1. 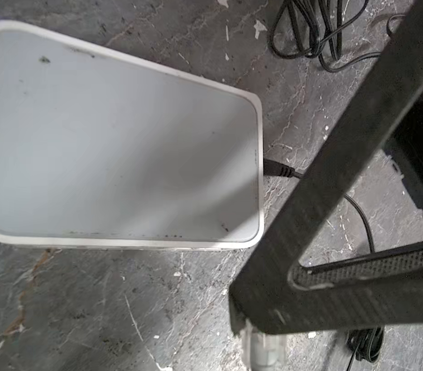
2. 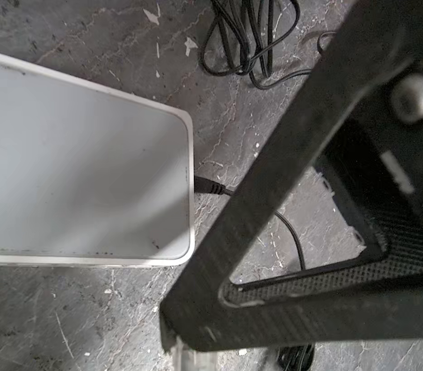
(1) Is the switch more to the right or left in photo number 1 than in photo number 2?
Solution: right
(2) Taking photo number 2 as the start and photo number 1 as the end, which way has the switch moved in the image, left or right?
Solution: right
